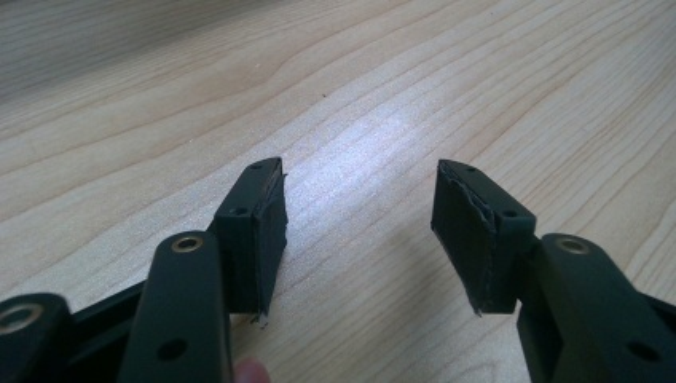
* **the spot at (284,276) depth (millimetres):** 104
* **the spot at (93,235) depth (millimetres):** 99
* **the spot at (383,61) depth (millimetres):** 145
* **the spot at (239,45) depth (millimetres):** 134
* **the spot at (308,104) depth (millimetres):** 129
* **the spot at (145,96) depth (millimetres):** 118
